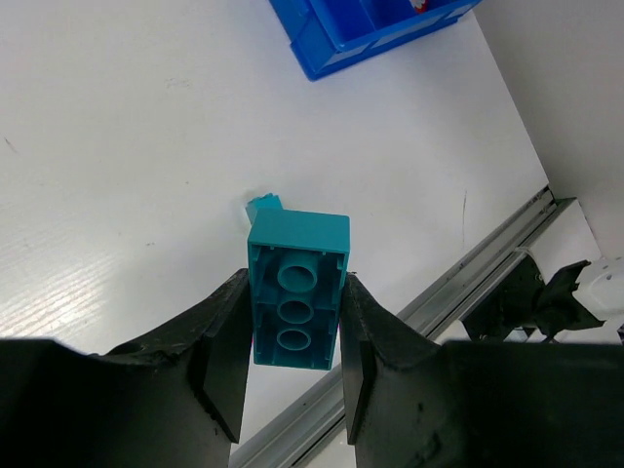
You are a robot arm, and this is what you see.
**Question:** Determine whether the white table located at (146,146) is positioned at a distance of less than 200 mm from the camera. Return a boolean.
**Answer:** false

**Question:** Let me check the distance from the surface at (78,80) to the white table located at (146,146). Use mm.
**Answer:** 90

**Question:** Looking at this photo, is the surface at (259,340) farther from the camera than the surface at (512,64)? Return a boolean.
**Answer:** false

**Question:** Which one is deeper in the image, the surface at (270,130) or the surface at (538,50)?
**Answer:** surface at (538,50)

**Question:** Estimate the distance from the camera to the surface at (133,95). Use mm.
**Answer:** 407

